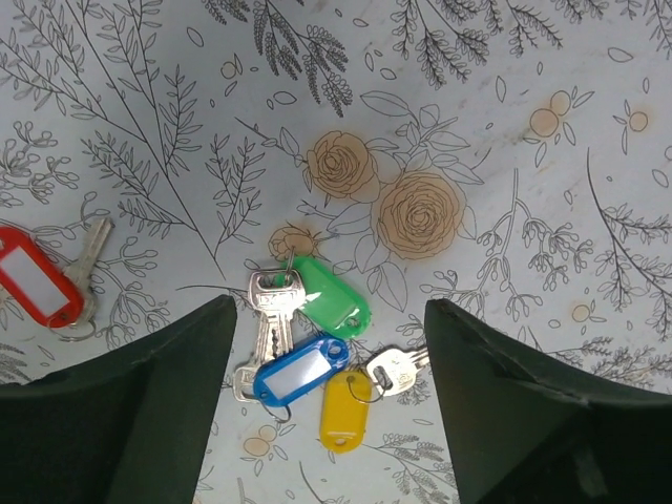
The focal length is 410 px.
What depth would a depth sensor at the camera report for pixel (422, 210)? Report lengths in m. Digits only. 0.178
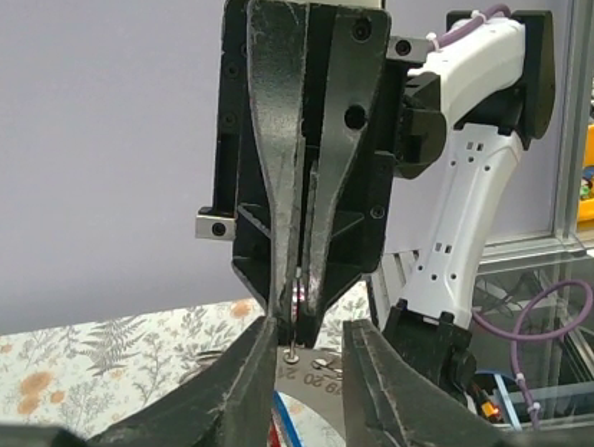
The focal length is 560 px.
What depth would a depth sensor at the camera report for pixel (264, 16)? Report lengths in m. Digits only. 0.197
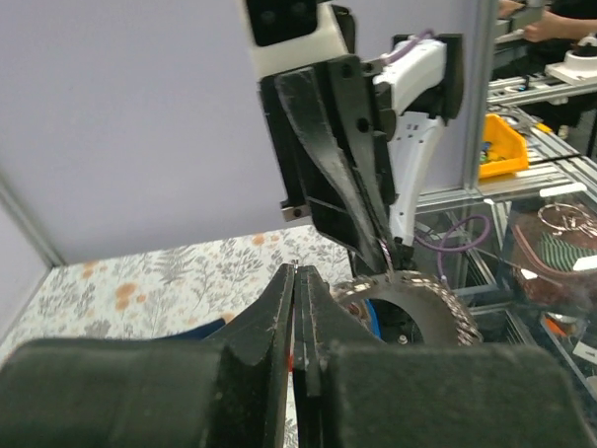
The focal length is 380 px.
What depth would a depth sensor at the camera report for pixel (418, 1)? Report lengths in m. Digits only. 0.665
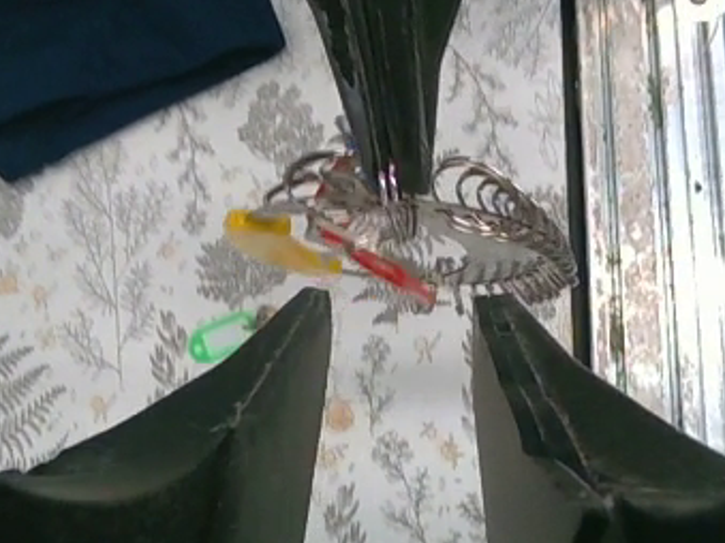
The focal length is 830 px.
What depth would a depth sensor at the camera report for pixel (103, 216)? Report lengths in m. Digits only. 0.574
